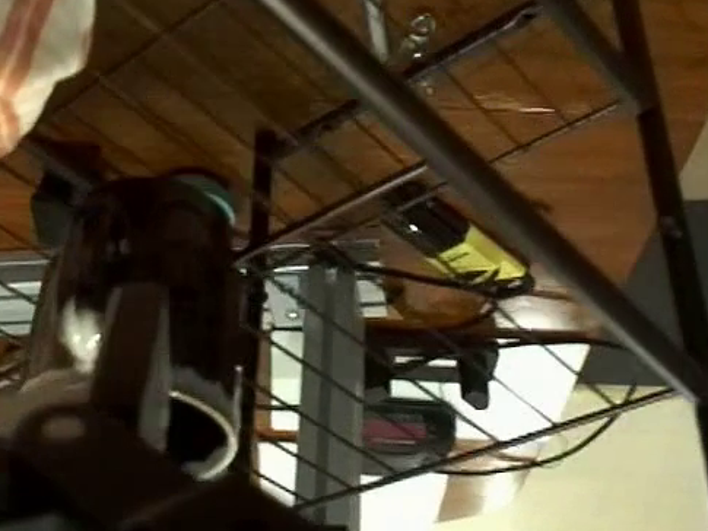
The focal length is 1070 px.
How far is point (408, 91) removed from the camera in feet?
1.11

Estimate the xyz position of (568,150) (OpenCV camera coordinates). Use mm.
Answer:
(160, -87, 825)

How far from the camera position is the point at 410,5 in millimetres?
698

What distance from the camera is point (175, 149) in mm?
822

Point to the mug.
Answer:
[101, 261]

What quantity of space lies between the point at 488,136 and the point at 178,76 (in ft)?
0.76

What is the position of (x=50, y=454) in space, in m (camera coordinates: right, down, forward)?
(-0.031, 0.020, 0.109)

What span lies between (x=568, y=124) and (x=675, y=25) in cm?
9.9

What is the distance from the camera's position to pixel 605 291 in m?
0.42

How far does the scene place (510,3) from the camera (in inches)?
27.44

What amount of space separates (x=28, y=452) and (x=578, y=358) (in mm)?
948

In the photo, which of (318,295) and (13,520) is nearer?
(13,520)

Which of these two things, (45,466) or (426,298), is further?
(426,298)

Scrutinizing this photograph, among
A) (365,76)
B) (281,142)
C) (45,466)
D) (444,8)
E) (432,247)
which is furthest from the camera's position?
(432,247)

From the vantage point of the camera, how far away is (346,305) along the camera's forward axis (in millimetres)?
906

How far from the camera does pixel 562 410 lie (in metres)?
1.11

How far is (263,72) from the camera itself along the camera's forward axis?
75.3 centimetres

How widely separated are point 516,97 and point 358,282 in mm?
241
